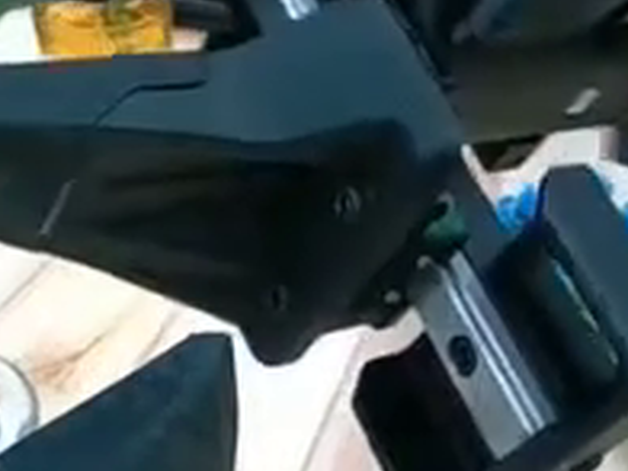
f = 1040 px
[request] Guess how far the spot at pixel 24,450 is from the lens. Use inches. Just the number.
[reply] 3.2
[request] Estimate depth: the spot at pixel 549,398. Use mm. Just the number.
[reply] 141
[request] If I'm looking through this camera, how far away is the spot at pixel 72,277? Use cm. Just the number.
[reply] 47.5
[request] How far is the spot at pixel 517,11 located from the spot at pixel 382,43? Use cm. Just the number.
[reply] 3.2
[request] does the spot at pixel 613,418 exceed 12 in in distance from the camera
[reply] No
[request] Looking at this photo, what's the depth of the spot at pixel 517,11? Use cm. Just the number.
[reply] 16.5
